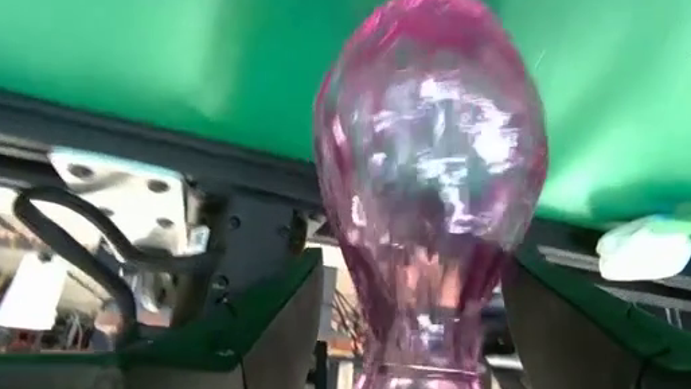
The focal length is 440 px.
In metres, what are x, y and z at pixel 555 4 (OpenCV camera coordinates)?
(0.054, -0.049, 0.106)

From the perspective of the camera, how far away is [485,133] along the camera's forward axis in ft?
0.290

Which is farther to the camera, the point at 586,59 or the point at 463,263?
the point at 586,59

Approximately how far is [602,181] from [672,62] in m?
0.085

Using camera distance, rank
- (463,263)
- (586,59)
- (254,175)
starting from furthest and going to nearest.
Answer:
(254,175)
(586,59)
(463,263)

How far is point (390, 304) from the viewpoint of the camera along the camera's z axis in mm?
90

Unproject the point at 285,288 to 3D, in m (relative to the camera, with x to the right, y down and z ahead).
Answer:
(-0.011, 0.017, 0.079)

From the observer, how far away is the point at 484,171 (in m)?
0.088

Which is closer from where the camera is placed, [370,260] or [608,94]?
[370,260]

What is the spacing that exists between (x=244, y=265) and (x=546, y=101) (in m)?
0.134

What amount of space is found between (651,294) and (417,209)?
12.77 inches

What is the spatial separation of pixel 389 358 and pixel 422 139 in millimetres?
45

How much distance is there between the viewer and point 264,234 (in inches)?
7.33

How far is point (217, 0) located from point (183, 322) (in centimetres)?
13.1

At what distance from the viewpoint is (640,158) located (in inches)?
6.77

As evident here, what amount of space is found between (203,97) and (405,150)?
103 mm

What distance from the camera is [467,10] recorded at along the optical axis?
0.094 m

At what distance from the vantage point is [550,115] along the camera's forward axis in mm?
151

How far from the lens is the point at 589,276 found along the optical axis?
27.2cm

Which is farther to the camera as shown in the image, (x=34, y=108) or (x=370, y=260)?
(x=34, y=108)

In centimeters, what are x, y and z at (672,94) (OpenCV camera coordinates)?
(10.7, -3.3, 13.3)

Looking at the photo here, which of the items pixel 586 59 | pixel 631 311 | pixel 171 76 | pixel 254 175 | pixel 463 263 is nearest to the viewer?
pixel 631 311

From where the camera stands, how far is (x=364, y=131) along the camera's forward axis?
3.62 inches
